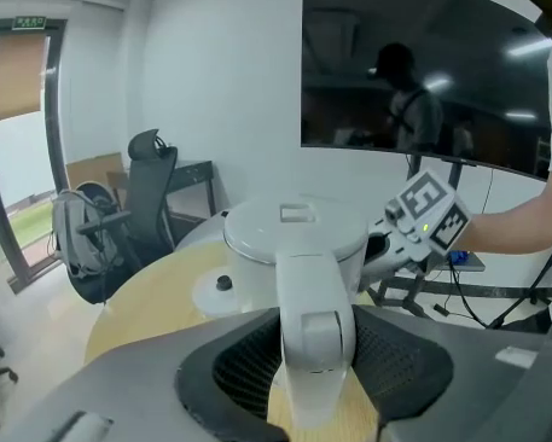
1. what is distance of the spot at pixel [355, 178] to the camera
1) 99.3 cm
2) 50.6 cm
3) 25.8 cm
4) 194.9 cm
1) 99.3 cm
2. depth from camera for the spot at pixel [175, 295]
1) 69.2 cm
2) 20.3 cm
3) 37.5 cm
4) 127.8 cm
3) 37.5 cm
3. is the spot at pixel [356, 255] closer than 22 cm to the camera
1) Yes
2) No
1) Yes
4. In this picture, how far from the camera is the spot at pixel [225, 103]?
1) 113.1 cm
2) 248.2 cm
1) 113.1 cm
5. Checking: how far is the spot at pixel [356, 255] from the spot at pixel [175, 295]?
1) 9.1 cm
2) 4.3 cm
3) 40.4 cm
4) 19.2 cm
3) 40.4 cm
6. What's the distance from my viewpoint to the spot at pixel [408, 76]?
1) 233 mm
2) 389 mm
2) 389 mm
